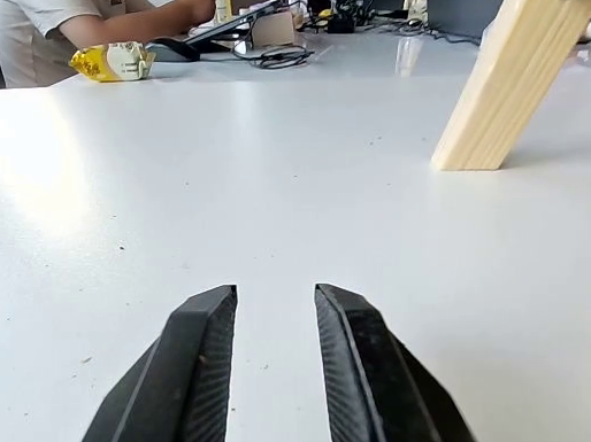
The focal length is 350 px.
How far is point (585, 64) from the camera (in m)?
0.495
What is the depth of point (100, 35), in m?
0.717
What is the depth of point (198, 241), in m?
0.174
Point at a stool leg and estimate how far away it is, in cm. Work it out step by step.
Location: (496, 76)
Edges: (477, 58), (546, 93)
Apparent size = sqrt((546 - 477)^2 + (93 - 58)^2) = 77 px
Physical size ≈ 3.9 cm
Depth = focal length * physical size / apparent size = 350 * 3.9 / 77 = 17.7 cm
